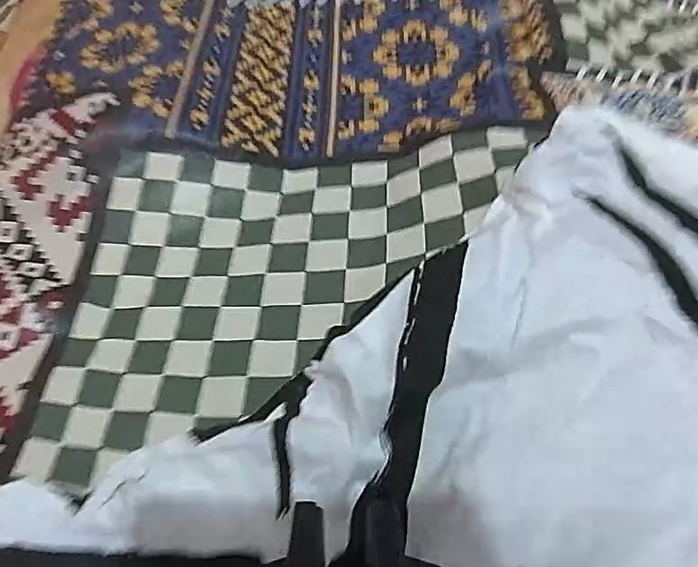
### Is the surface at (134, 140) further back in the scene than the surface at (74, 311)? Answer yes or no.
yes

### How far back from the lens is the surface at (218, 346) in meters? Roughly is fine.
0.18 m

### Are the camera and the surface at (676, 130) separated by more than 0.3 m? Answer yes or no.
no

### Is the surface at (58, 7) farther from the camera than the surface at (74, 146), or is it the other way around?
the surface at (58, 7)

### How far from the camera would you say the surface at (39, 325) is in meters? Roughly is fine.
0.18 m

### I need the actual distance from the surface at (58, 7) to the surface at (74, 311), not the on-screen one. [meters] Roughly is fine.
0.22 m

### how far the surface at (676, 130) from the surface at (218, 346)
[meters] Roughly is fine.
0.22 m

